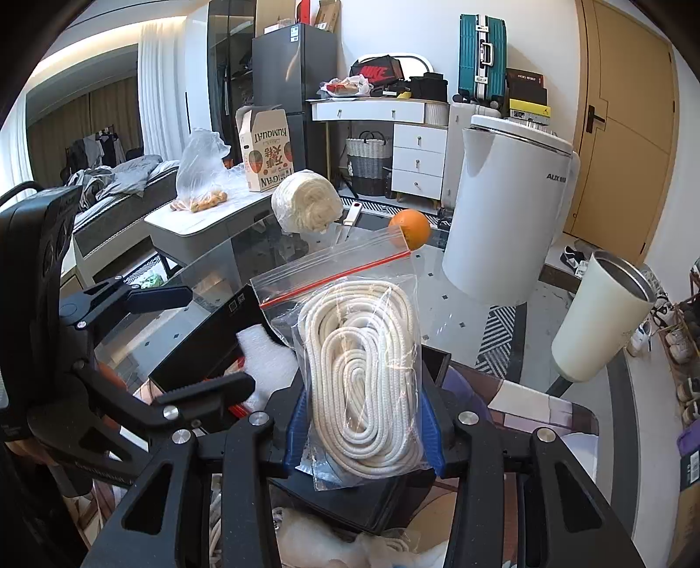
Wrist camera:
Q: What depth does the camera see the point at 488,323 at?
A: About 0.294 m
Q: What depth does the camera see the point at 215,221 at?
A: About 0.744 m
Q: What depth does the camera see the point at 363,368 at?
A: About 0.106 m
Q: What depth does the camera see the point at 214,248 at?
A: About 0.428 m
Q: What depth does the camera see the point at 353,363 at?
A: About 0.107 m
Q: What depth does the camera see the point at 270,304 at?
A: About 0.123 m
